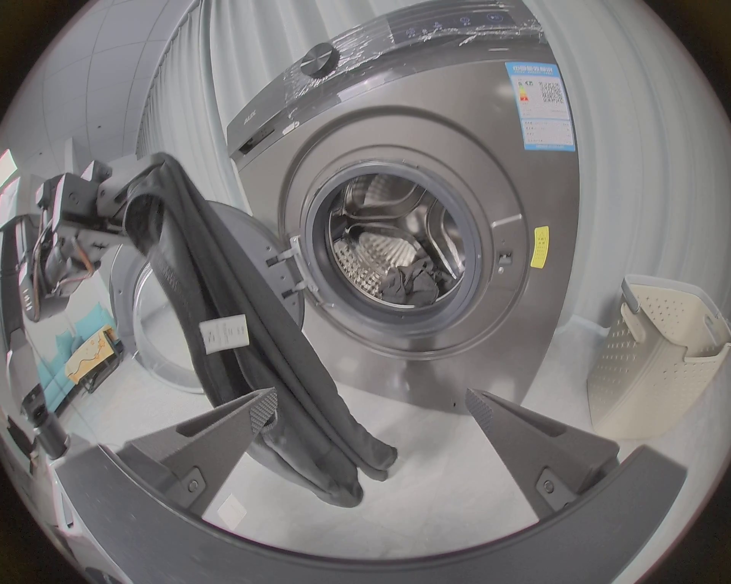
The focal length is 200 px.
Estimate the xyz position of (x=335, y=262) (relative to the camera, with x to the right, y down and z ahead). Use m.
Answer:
(-0.074, -0.070, 0.463)

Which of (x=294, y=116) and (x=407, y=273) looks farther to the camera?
(x=407, y=273)

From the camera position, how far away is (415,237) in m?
0.572

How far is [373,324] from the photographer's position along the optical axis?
1.410 ft

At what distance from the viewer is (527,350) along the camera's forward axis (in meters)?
0.284

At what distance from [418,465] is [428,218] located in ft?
2.177

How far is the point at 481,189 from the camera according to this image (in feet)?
0.699

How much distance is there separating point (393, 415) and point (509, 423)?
573 millimetres

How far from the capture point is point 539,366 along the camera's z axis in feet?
0.942

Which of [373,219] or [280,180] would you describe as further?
[373,219]

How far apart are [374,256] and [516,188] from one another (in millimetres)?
509

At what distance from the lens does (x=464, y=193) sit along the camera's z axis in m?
0.227

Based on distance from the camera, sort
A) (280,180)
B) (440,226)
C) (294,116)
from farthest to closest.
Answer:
1. (440,226)
2. (280,180)
3. (294,116)

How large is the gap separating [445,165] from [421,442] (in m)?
0.615

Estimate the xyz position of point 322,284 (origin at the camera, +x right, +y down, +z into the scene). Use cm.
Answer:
(-9.9, -1.7, 43.6)

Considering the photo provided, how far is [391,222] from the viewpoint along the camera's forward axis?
0.594 m

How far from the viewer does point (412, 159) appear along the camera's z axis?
23.2 centimetres

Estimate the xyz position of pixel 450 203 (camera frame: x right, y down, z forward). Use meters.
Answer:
(0.112, -0.118, 0.238)

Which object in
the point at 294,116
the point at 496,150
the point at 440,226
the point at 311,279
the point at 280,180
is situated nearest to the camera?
the point at 496,150

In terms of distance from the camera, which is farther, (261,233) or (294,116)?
(261,233)

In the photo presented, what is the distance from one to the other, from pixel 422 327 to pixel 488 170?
0.284 metres

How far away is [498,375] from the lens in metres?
0.340

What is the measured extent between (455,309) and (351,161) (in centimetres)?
29.2
